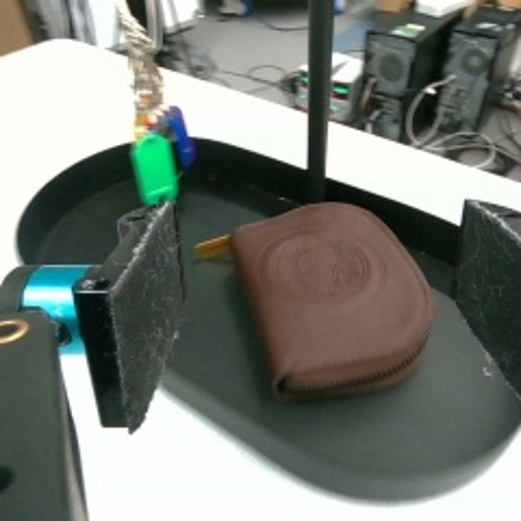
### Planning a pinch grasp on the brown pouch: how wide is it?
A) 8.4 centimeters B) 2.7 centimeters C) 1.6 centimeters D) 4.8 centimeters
A)

